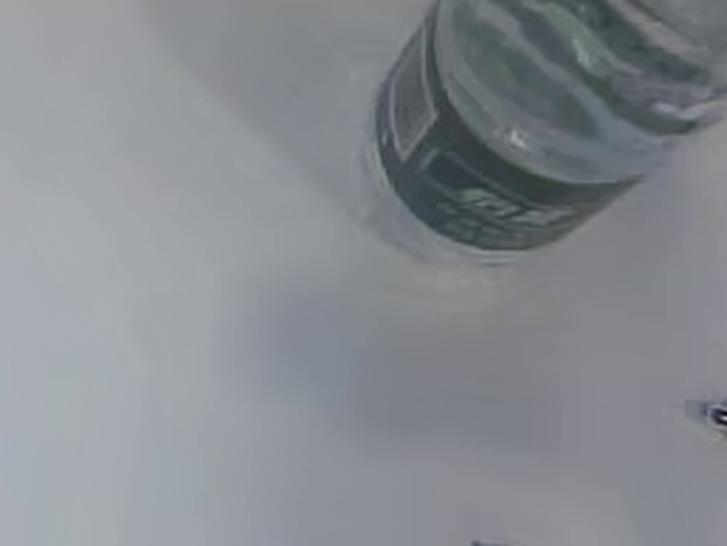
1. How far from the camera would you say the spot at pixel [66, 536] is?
approximately 319 millimetres
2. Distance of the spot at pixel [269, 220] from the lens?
approximately 351 millimetres
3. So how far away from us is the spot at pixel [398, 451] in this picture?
approximately 344 millimetres
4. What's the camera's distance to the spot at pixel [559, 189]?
approximately 291 millimetres
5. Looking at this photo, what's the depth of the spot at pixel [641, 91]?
approximately 255 millimetres
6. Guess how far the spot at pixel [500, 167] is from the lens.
approximately 287 millimetres
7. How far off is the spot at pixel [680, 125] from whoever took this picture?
approximately 267 millimetres
